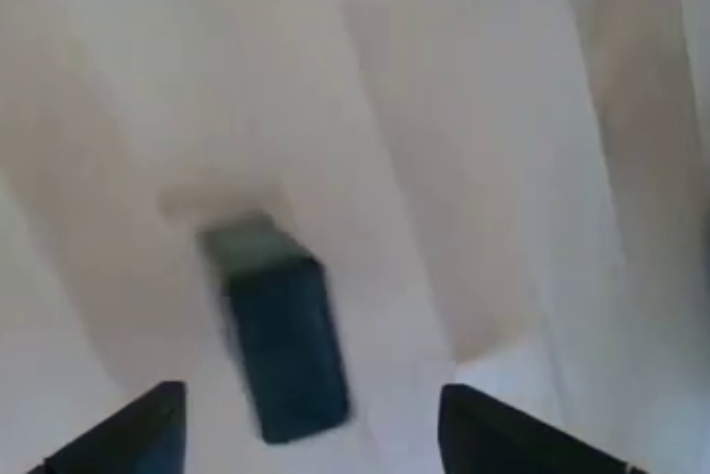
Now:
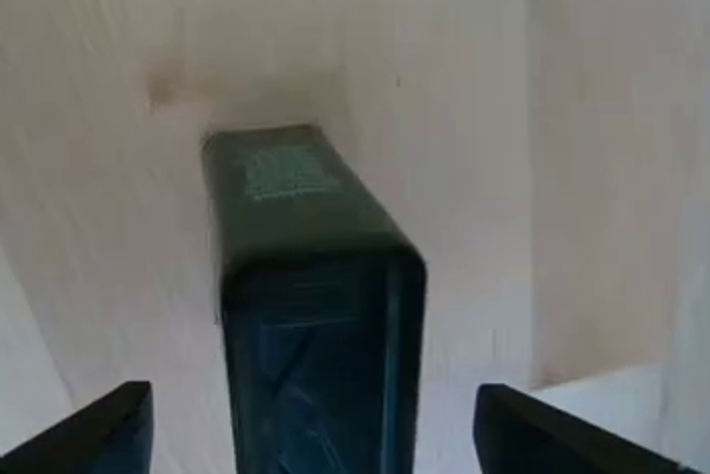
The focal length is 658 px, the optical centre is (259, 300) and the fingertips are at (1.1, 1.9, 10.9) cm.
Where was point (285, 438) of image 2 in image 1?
[268, 382]
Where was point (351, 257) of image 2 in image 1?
[284, 269]
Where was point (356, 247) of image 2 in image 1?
[286, 263]
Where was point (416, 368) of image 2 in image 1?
[333, 324]
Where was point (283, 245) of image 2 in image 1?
[250, 268]
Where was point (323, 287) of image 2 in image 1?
[274, 285]
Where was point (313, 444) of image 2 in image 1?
[286, 383]
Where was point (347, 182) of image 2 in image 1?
[283, 236]
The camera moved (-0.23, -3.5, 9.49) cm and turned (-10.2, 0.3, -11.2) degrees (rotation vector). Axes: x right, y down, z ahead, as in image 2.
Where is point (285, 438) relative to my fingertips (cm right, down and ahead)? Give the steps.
Same point in image 1: (268, 382)
Lens distortion: small
With the camera's turn undone = (268, 382) rotated by (10.2, -0.3, 11.2) degrees = (260, 265)
Parallax in y = 265 − 438 = -173 px
Pixels from centre = 265 − 300 = -35 px
Depth = (focal length × move down − pixels from centre × move ahead) ÷ parallax = (658 × (-3.5) − (-35) × 9.49) ÷ (-173) = (-2303 − (-332.15)) ÷ (-173) = -1970.85 ÷ (-173) = 11.4 cm
Right of the camera = (x − centre x) × depth ÷ focal length = (285 − 259) × 11.4 ÷ 658 = 0.5 cm
Down from the camera = (y − centre y) × depth ÷ focal length = (438 − 300) × 11.4 ÷ 658 = 2.4 cm
From the fingertips = (right, down, depth) − fingertips = (0.5, 2.4, 11.4) − (1.1, 1.9, 10.9) = (-0.6, 0.5, 0.5) cm
Would closing now pinch that exact spot? yes
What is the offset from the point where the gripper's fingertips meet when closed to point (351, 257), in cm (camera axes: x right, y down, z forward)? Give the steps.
Same point in image 1: (284, 269)
Lens distortion: small
With the camera's turn undone = (284, 269) rotated by (10.2, -0.3, 11.2) degrees = (298, 155)
Parallax in y = 155 − 257 = -102 px
Pixels from centre = 155 − 300 = -145 px
Depth = (focal length × move down − pixels from centre × move ahead) ÷ parallax = (658 × (-3.5) − (-145) × 9.49) ÷ (-102) = (-2303 − (-1376.05)) ÷ (-102) = -926.95 ÷ (-102) = 9.1 cm
Right of the camera = (x − centre x) × depth ÷ focal length = (351 − 259) × 9.1 ÷ 658 = 1.3 cm
Down from the camera = (y − centre y) × depth ÷ focal length = (257 − 300) × 9.1 ÷ 658 = -0.6 cm
From the fingertips = (right, down, depth) − fingertips = (1.3, -0.6, 9.1) − (1.1, 1.9, 10.9) = (0.2, -2.5, -1.8) cm
Would closing now pinch that exact spot? no
